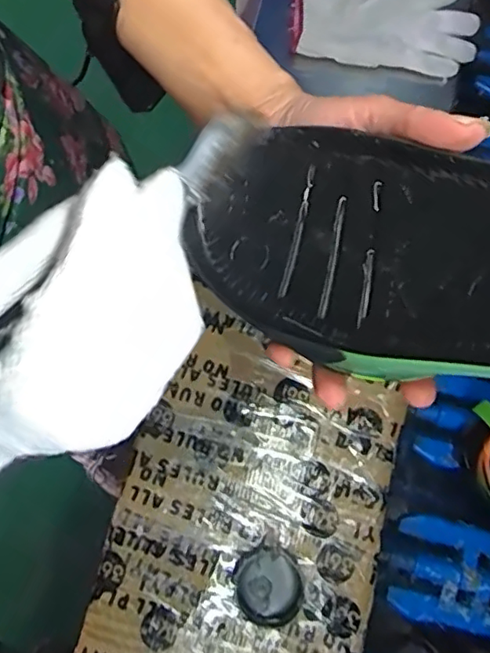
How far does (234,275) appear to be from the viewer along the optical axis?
0.28 m

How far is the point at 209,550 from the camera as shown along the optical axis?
56.4cm

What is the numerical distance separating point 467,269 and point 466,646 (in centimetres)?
103.2

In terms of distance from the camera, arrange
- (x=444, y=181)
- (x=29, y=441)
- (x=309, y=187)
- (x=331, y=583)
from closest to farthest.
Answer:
(x=29, y=441)
(x=444, y=181)
(x=309, y=187)
(x=331, y=583)

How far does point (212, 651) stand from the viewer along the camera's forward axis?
21.77 inches

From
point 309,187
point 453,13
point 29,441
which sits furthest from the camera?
point 453,13

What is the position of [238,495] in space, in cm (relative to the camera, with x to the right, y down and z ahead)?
(-0.6, 15.7, 57.1)

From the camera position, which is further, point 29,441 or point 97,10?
point 97,10

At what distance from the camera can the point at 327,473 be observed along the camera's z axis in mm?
574

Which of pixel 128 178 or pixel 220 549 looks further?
pixel 220 549

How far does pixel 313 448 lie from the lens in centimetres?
57.8

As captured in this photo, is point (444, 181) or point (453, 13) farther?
point (453, 13)

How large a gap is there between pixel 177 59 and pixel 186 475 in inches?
15.37

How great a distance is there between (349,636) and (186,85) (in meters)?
0.49

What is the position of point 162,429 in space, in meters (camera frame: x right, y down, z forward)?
(-0.079, 0.098, 0.574)

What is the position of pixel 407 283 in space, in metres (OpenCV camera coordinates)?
(0.068, -0.019, 0.250)

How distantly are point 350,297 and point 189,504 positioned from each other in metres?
0.37

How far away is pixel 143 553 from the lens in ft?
1.84

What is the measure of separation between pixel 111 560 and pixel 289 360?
38.1 centimetres

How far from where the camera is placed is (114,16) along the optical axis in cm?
30.7

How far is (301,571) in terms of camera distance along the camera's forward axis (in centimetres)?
55.6

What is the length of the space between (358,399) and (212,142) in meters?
0.38

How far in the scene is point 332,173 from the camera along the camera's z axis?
0.27m
